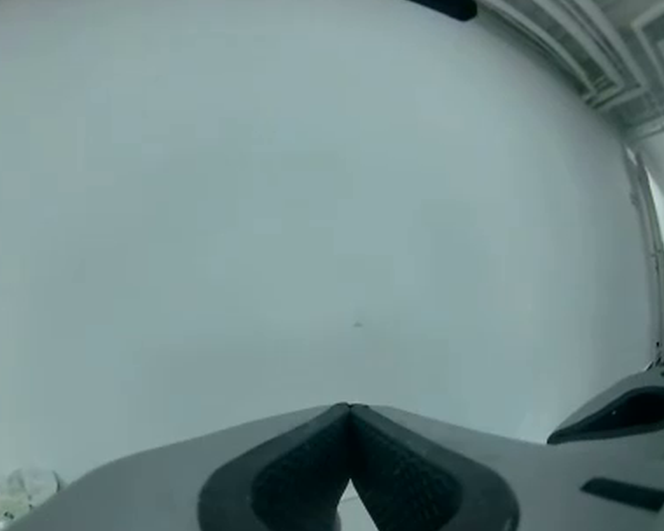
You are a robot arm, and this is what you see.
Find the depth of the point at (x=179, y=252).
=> 484 millimeters.
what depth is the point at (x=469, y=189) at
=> 711 millimeters.
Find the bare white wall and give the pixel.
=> (x=268, y=184)
